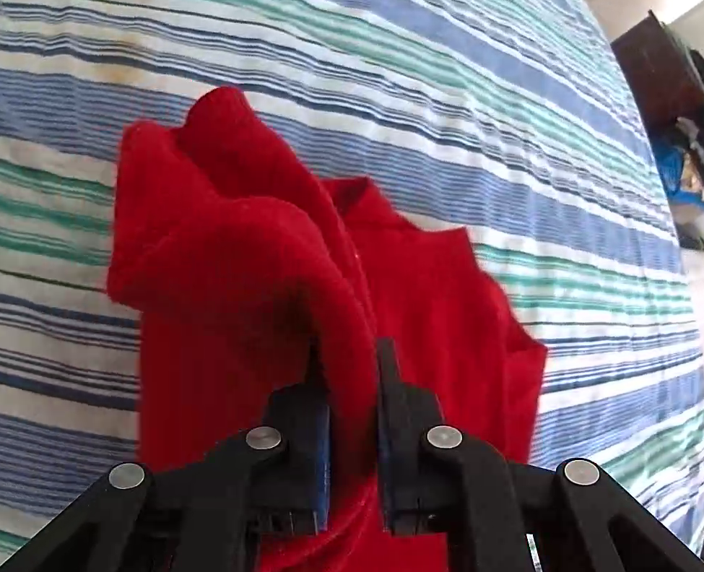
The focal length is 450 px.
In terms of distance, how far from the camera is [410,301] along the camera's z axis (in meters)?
0.280

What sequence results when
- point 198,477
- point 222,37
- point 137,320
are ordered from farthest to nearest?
point 222,37 → point 137,320 → point 198,477

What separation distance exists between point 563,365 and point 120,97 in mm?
391

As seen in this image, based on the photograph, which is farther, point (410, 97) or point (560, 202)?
point (560, 202)

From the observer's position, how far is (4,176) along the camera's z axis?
18.2cm

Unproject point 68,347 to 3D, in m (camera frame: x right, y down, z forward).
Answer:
(-0.136, 0.034, 0.183)

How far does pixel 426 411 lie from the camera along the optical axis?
9.3cm

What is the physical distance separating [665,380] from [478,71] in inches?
17.45

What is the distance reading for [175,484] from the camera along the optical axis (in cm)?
7.1

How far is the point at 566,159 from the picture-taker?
1.481 ft

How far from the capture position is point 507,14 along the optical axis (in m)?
0.505

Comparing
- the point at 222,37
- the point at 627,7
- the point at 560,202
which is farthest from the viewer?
the point at 627,7

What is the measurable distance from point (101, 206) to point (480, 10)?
0.501 meters

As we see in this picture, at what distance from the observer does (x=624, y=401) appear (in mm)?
393

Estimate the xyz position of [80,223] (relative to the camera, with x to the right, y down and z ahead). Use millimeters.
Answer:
(-142, -29, 201)

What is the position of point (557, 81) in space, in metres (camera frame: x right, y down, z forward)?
(0.283, -0.271, 0.512)

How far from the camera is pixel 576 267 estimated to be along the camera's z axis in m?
0.398

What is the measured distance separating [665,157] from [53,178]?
1900mm

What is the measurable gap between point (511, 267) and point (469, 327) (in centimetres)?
8.2

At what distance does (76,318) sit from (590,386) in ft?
1.326

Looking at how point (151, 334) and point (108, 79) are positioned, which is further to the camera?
point (108, 79)

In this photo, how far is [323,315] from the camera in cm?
10.3

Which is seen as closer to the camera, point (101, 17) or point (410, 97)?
point (101, 17)
